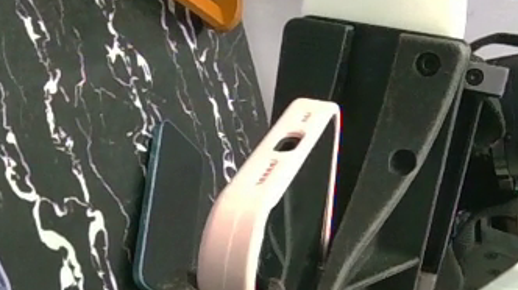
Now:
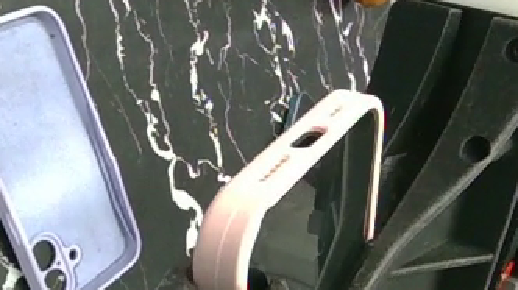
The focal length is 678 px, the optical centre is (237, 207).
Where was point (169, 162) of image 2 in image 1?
[33, 204]
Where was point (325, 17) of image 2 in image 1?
[179, 46]
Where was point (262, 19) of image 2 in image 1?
[116, 53]
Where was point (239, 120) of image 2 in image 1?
[102, 154]
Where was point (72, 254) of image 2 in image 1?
out of view
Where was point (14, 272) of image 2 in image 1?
out of view
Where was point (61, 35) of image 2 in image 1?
out of view
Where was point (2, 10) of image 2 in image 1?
out of view
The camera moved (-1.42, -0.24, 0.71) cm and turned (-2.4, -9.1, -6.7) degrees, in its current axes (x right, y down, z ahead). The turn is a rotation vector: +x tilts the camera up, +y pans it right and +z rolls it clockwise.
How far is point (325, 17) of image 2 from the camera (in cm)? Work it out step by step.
Match in image 1: (179, 46)
Lens distortion: small
With the camera's turn undone = (179, 46) rotated by (2.4, 9.1, 6.7) degrees = (308, 16)
Disparity in x = 308 - 325 = -17 px
Pixels from centre = 308 - 237 = 71 px
Depth = (focal length · move right - pixels from centre · move ahead) / disparity = (678 · (-1.42) - 71 · 0.71) / (-17) = (-962.76 - 50.41) / (-17) = -1013.17 / (-17) = 59.6 cm
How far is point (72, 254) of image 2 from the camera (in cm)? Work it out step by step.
Match in image 1: out of view, so can't triangulate
Depth by eye ≈ 36.6 cm
